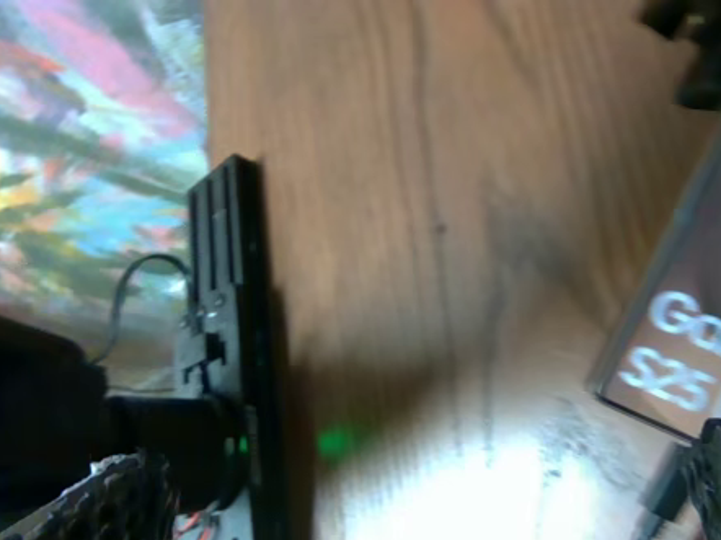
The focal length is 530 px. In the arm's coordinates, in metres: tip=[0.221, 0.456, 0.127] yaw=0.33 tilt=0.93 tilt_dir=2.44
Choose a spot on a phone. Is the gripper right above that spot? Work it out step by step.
Phone: pixel (708, 351)
Spot straight below the gripper: (612, 478)
Gap right in the image: about 0.045 m
Gap up in the image: about 0.034 m
Image right, in the arm's axes = (cos(yaw), sin(yaw)) = (cos(0.33), sin(0.33)) = (0.946, 0.324)
Image up, in the arm's axes = (-sin(yaw), cos(yaw)) = (-0.324, 0.946)
Move = gap right * image right + gap up * image up = 0.045 * (0.946, 0.324) + 0.034 * (-0.324, 0.946) = (0.032, 0.047) m
Goal = tip + move = (0.221, 0.456) + (0.032, 0.047) = (0.253, 0.503) m
Length of the move = sqrt(0.032^2 + 0.047^2) = 0.057 m
Lined up (within 0.02 m)? 0.057 >= 0.02, so no
